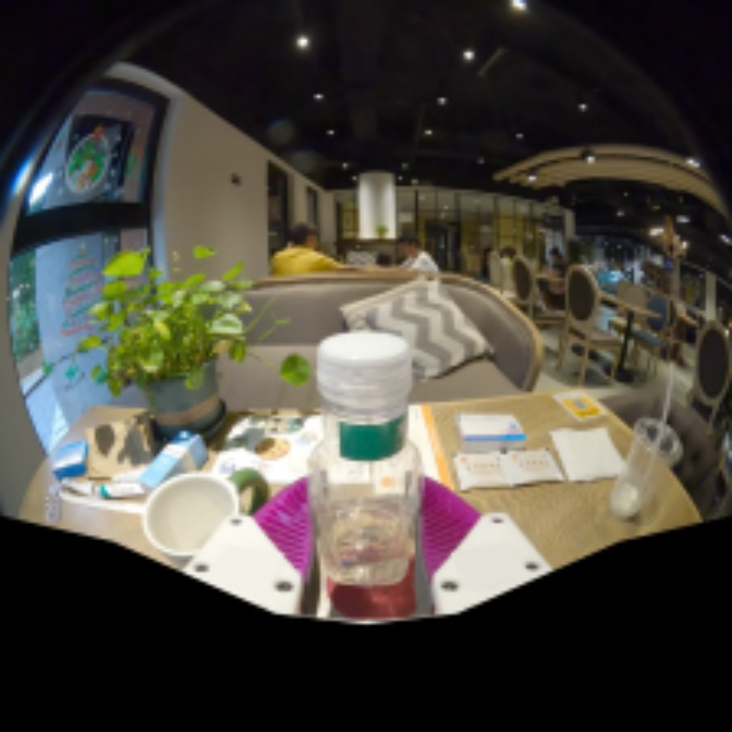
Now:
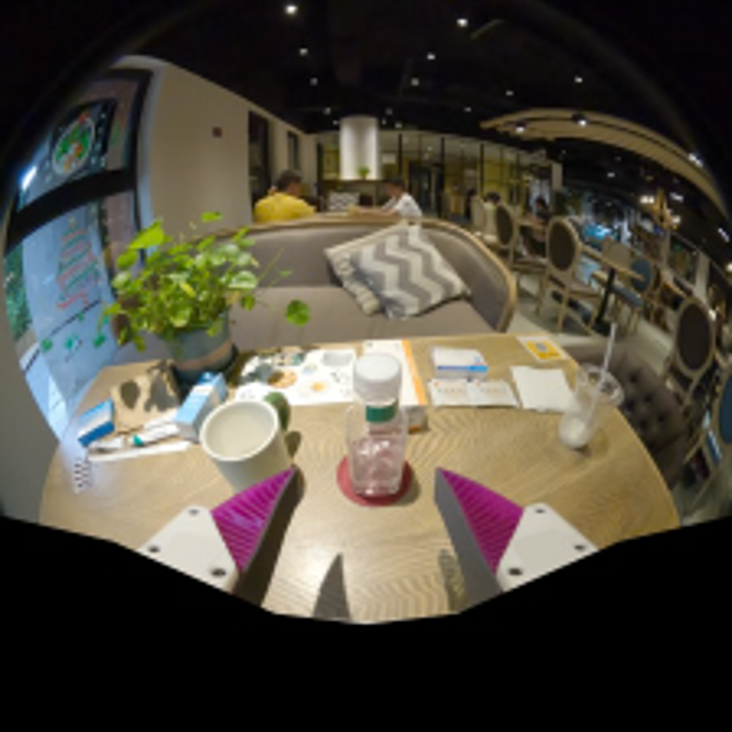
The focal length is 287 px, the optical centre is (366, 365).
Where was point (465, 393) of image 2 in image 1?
[500, 469]
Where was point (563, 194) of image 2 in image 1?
[576, 243]
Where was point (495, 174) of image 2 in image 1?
[509, 229]
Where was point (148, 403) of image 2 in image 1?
[122, 453]
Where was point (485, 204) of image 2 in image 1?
[502, 259]
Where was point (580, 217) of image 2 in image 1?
[593, 265]
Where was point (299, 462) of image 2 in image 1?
hidden
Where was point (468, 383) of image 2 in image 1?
[503, 456]
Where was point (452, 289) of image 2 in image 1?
[475, 347]
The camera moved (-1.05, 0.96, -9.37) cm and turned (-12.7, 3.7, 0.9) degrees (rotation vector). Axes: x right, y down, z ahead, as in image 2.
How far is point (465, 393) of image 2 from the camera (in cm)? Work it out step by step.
Same point in image 1: (500, 469)
Lens distortion: too large to triangulate
Depth ~ 43.8 cm
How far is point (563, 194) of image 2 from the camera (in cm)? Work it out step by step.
Same point in image 1: (576, 243)
Lens distortion: too large to triangulate
Depth ~ 417.5 cm
